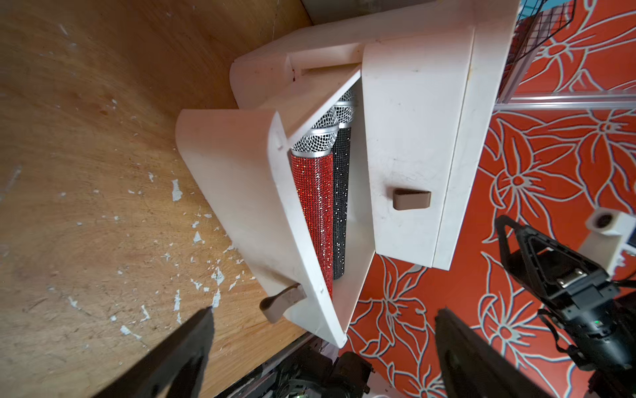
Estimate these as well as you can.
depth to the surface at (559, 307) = 27.3 cm.
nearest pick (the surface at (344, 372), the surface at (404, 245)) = The surface at (404, 245).
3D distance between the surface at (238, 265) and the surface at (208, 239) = 6.3 cm.
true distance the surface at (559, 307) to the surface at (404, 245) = 19.6 cm.
